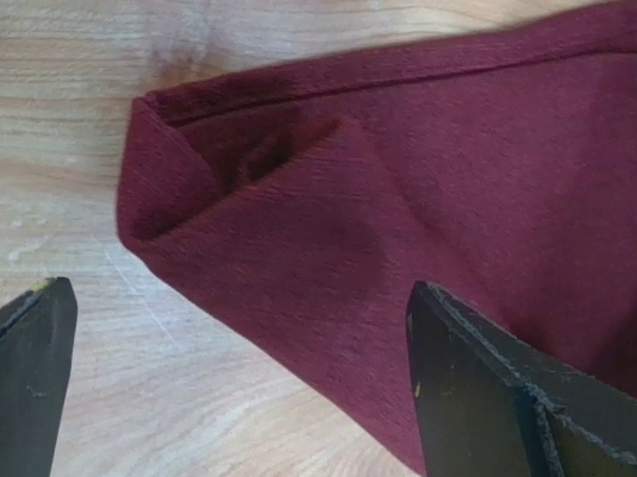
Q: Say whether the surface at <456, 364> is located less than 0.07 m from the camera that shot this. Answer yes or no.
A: no
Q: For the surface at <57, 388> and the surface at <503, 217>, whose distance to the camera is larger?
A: the surface at <503, 217>
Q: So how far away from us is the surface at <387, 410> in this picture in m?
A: 0.229 m
